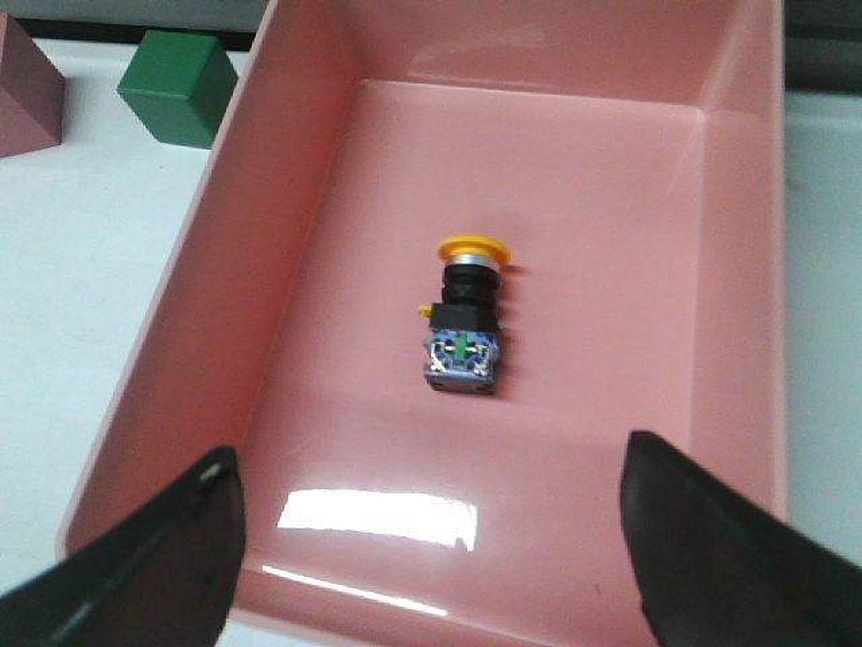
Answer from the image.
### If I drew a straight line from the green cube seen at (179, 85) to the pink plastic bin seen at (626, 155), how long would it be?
~26.2 centimeters

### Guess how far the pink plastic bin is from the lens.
~38.7 centimeters

